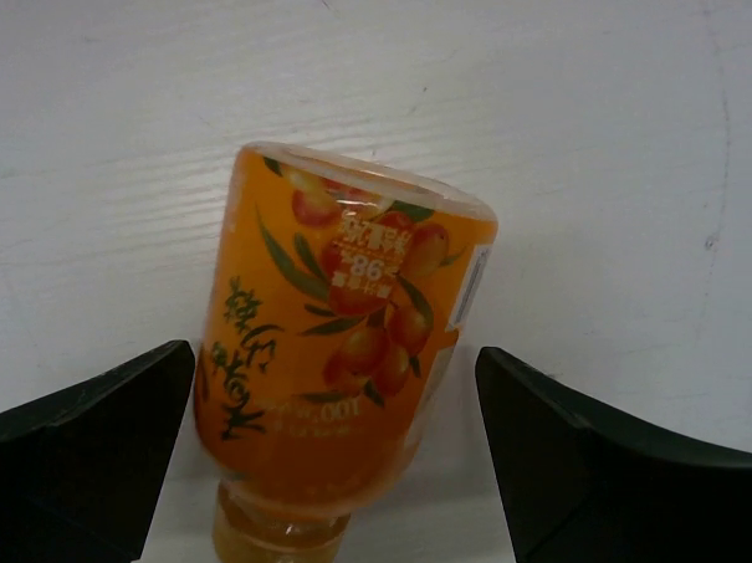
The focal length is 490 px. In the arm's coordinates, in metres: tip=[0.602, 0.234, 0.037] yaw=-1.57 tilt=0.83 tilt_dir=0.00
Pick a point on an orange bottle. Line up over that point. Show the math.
Orange bottle: at (341, 361)
Going straight down, the gripper lands at: (333, 359)
Error right in the image ≈ 0.004 m
Error up in the image ≈ 0.008 m
Image right, in the arm's axes = (cos(yaw), sin(yaw)) = (cos(-1.57), sin(-1.57)) = (0.001, -1.000)
Image up, in the arm's axes = (-sin(yaw), cos(yaw)) = (1.000, 0.001)
Move = error right · image right + error up · image up = 0.004 · (0.001, -1.000) + 0.008 · (1.000, 0.001) = (0.008, -0.004) m
New position = tip + move = (0.602, 0.234) + (0.008, -0.004) = (0.610, 0.230) m
Distance to move = √(0.008² + (-0.004)²) = 0.009 m
Lined up already (within 0.02 m)? 0.009 < 0.02, so yes
